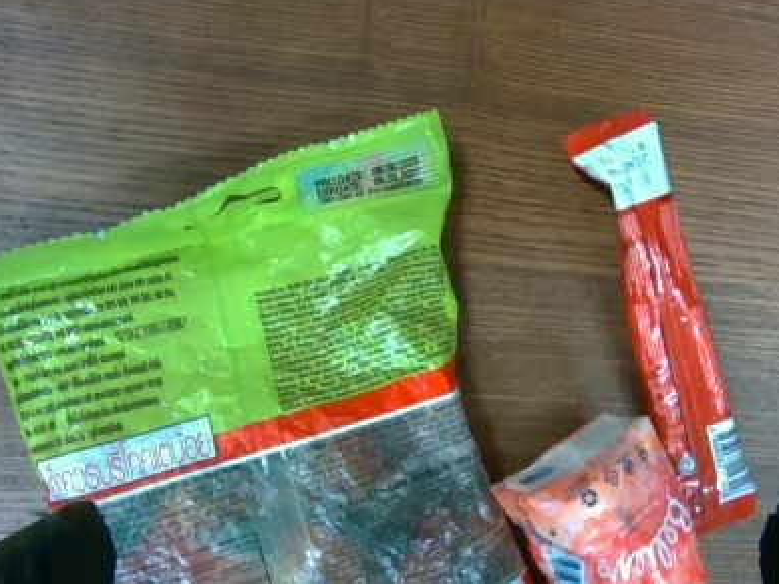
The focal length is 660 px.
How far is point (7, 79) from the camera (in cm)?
20.2
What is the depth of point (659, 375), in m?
0.227
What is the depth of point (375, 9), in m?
0.220
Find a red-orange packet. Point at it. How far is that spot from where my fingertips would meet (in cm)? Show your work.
Where the fingertips would meet: pixel (434, 537), depth ≈ 9.5 cm
Red-orange packet: pixel (614, 146), depth ≈ 21.9 cm
Forward = object depth - fingertip depth = 21.9 - 9.5 = 12.4 cm
Right of the fingertips ≈ 5.9 cm
Down from the fingertips ≈ -8.7 cm
Distance = sqrt(forward^2 + right^2 + down^2) = sqrt(12.4^2 + 5.9^2 + (-8.7)^2) = 16.3 cm
